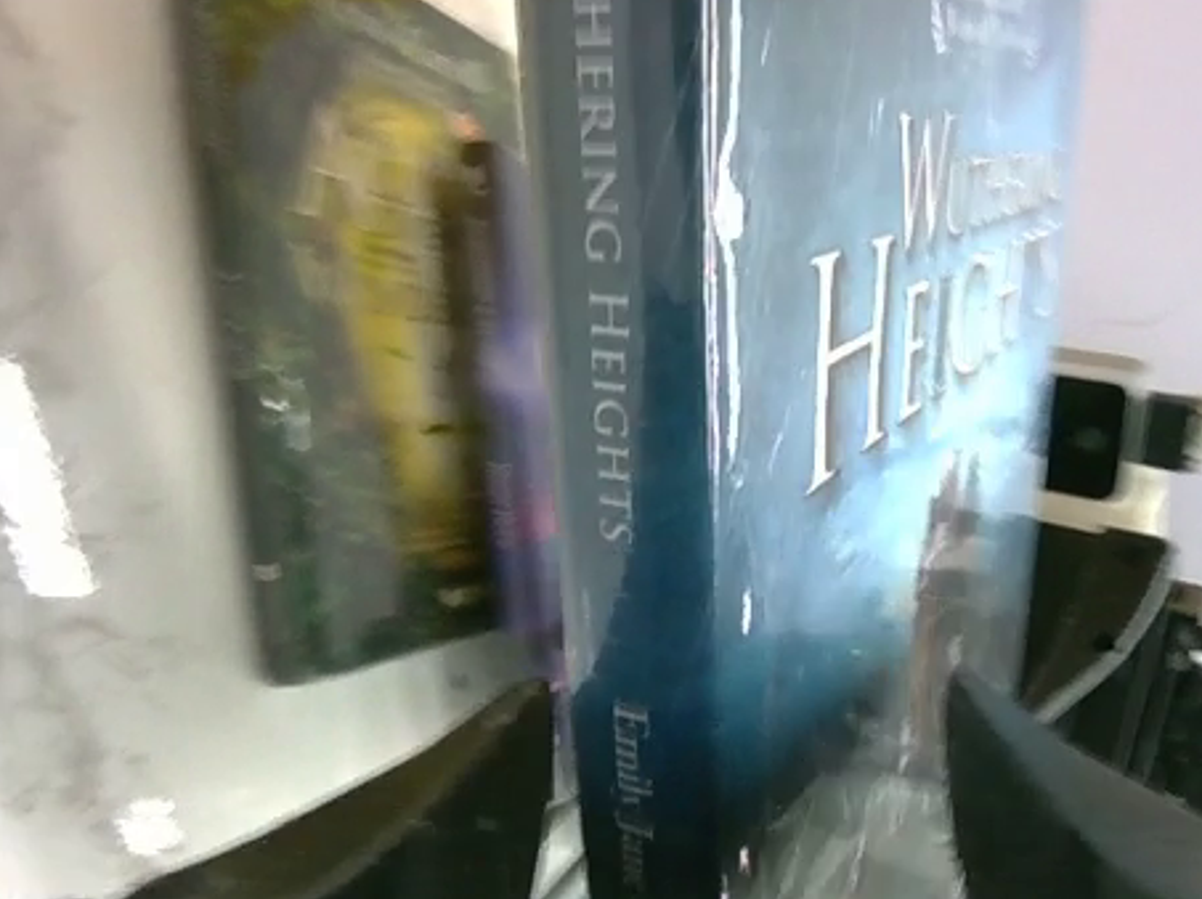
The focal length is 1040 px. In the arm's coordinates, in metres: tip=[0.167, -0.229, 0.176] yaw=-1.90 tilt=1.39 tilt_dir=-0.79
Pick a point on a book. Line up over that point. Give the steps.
Book: at (802, 123)
Spot straight below the gripper: (743, 687)
Gap right in the image ~ -0.045 m (as if seen from straight overhead; perspective puts the point's pixel right of the landing spot)
Gap up in the image ~ 0.054 m
Image right, in the arm's axes = (cos(yaw), sin(yaw)) = (cos(-1.90), sin(-1.90)) = (-0.323, -0.946)
Image up, in the arm's axes = (-sin(yaw), cos(yaw)) = (0.946, -0.323)
Move = gap right * image right + gap up * image up = -0.045 * (-0.323, -0.946) + 0.054 * (0.946, -0.323) = (0.066, 0.025) m
Target = tip + move = (0.167, -0.229) + (0.066, 0.025) = (0.233, -0.204) m
Distance to move = sqrt(0.066**2 + 0.025**2) = 0.071 m
Lined up before moving (within 0.02 m)? 0.071 >= 0.02, so no
